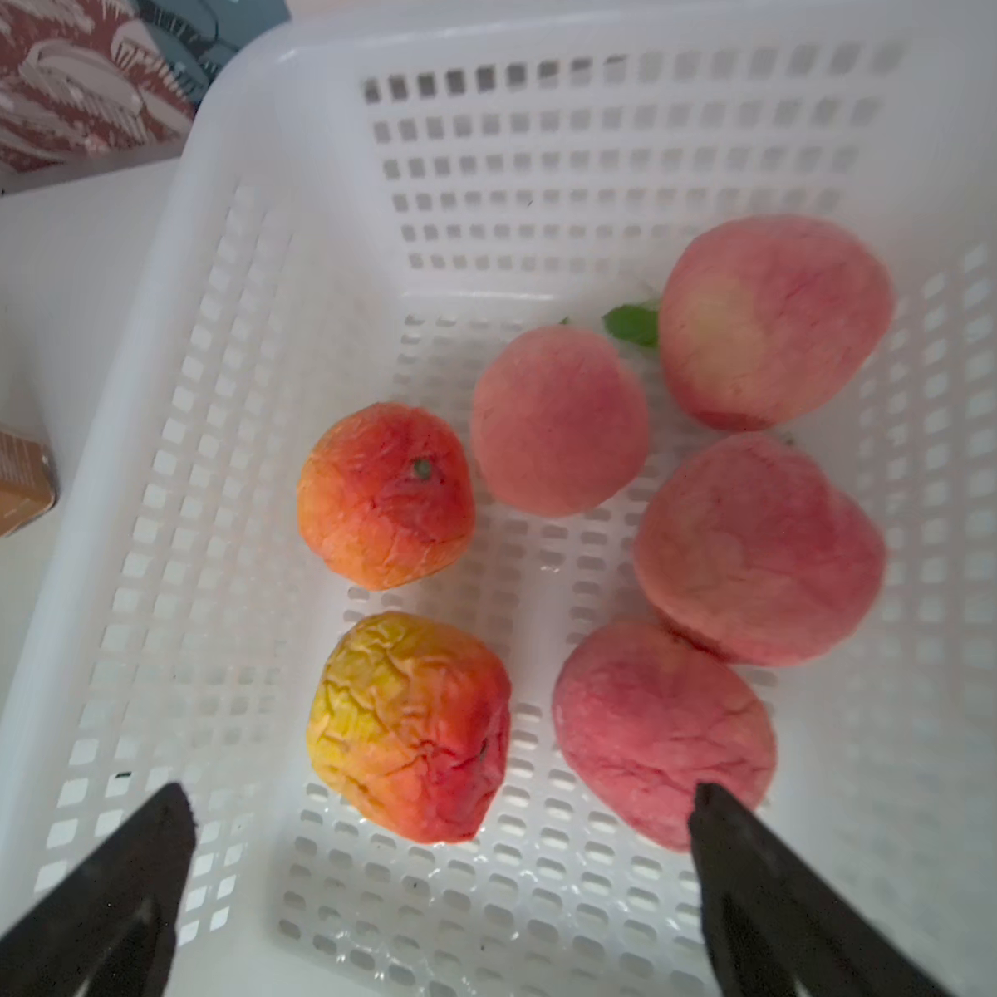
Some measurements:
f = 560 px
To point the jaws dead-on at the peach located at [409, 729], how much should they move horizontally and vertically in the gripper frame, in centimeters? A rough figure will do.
left by 1, down by 4

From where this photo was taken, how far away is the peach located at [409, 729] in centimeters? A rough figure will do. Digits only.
16

